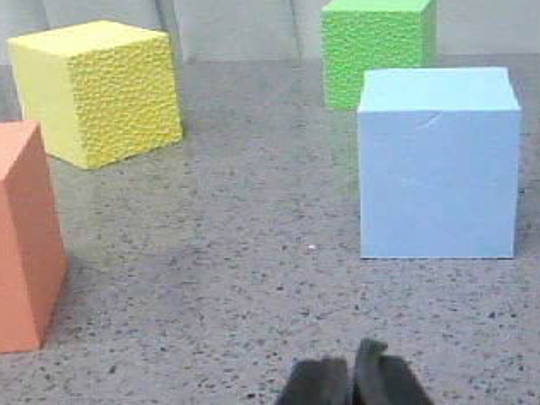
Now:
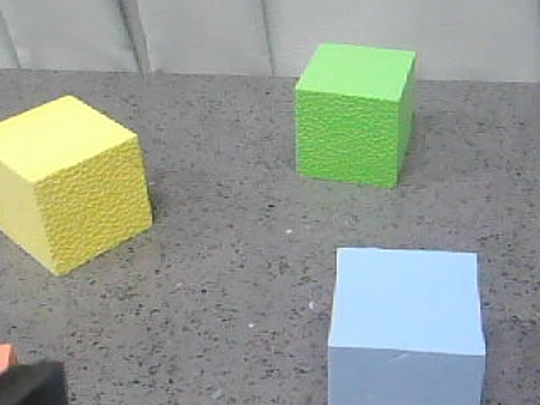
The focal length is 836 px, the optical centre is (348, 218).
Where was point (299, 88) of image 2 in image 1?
[325, 9]
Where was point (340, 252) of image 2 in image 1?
[369, 72]
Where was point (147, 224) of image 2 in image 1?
[177, 136]
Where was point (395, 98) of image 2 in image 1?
[418, 10]
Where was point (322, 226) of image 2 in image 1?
[350, 134]
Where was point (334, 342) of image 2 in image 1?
[364, 109]
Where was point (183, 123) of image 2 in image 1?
[213, 85]
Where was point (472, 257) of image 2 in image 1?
[502, 68]
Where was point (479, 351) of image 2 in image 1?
[514, 108]
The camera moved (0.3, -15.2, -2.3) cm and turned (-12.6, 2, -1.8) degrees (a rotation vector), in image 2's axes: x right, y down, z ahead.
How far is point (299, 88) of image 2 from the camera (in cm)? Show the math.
Match in image 1: (325, 9)
Lens distortion: small
Without the rotation = (325, 9) rotated by (12.6, -2, 1.8) degrees = (303, -203)
Disparity in y = -203 - 88 = -291 px
Pixels from centre = -203 - 218 = -421 px
Depth = (focal length × move down - pixels from centre × move ahead) / disparity = (836 × (-15.2) - (-421) × (-2.3)) / (-291) = (-12707.2 - 968.3) / (-291) = -13675.5 / (-291) = 47.0 cm
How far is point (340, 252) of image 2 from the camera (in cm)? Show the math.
Match in image 1: (369, 72)
Lens distortion: small
Without the rotation = (369, 72) rotated by (12.6, -2, 1.8) degrees = (348, -128)
Disparity in y = -128 - 252 = -380 px
Pixels from centre = -128 - 218 = -346 px
Depth = (focal length × move down - pixels from centre × move ahead) / disparity = (836 × (-15.2) - (-346) × (-2.3)) / (-380) = (-12707.2 - 795.8) / (-380) = -13503 / (-380) = 35.5 cm
